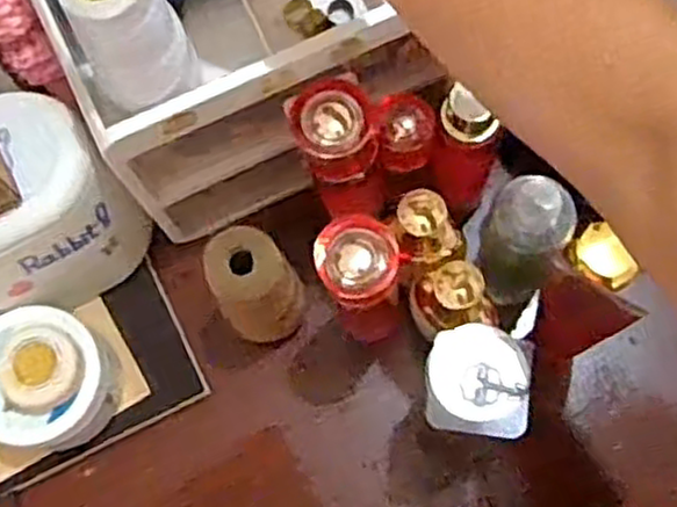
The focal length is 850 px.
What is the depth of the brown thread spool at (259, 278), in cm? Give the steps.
Edges: (225, 229), (283, 340)
Physical size ≈ 8.7 cm
Size in the image = √((283 − 225)² + (340 − 229)²) = 125 px
Distance from the camera = focal length × physical size / size in the image = 850 × 8.7 / 125 = 59.2 cm
